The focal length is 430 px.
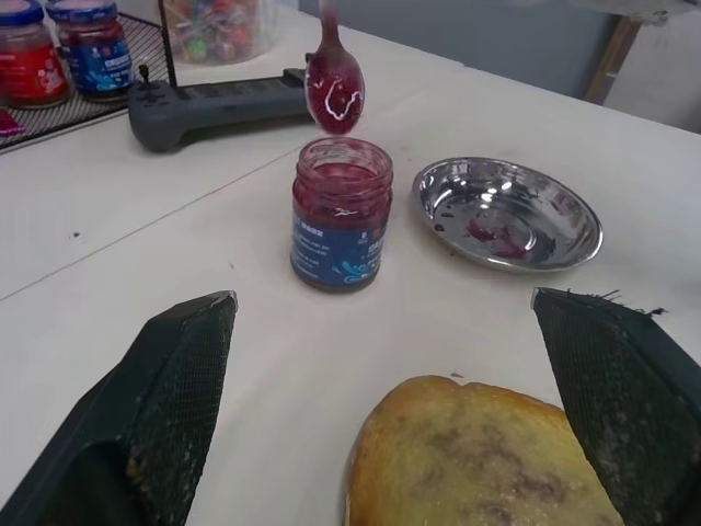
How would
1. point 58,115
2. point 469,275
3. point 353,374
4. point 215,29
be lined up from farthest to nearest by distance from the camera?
point 215,29 → point 58,115 → point 469,275 → point 353,374

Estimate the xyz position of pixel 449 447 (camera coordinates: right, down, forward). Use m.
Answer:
(0.043, 0.078, 0.188)

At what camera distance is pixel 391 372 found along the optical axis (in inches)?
9.17

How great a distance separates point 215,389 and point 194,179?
30.0 cm

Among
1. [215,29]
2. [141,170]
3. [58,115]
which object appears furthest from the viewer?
[215,29]

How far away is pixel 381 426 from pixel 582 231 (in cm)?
22.4

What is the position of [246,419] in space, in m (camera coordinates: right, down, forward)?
(-0.049, 0.071, 0.204)

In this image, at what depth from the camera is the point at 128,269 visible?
0.884ft

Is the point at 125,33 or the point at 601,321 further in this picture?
the point at 125,33

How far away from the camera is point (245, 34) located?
0.56 m

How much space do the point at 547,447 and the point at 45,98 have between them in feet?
1.62

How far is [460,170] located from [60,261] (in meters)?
0.30

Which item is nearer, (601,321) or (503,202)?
(601,321)

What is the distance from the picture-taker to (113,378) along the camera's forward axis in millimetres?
64

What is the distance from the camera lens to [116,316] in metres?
0.24

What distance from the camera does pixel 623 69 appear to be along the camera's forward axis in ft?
2.76

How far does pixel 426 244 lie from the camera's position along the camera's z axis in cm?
31.7

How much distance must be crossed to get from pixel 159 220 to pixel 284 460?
0.20 metres

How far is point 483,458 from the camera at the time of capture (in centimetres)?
18.5

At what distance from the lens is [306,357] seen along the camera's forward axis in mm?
234

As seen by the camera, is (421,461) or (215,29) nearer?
(421,461)

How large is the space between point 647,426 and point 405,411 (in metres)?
0.14

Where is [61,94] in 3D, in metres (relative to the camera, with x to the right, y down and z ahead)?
(-0.278, -0.168, 0.415)
